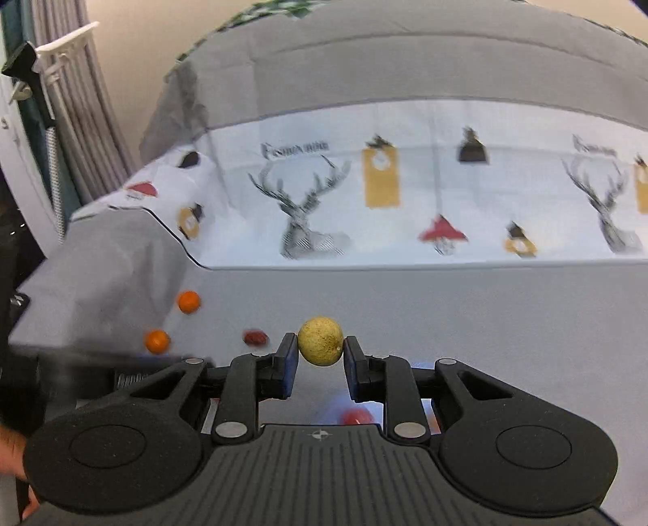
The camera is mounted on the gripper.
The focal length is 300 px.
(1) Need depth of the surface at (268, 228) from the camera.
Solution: Somewhere near 22.7 inches.
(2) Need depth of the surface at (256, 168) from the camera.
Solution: Somewhere near 22.4 inches.
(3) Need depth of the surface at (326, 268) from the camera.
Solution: Somewhere near 19.3 inches.
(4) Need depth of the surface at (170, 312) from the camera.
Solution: Somewhere near 18.0 inches.
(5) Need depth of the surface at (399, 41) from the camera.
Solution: Somewhere near 16.4 inches.
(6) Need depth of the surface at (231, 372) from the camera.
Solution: Somewhere near 3.4 inches.
